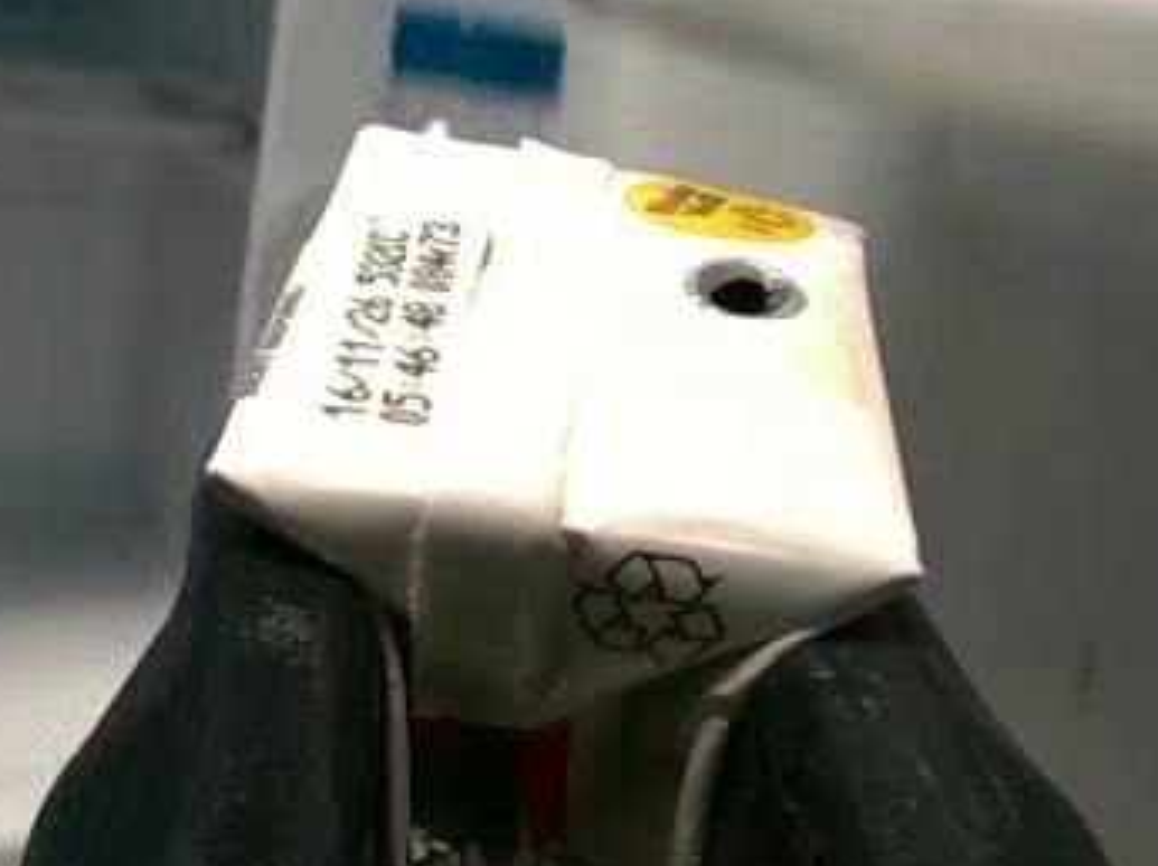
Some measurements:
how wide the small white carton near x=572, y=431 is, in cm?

3.6 cm

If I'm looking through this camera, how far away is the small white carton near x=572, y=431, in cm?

7.2 cm

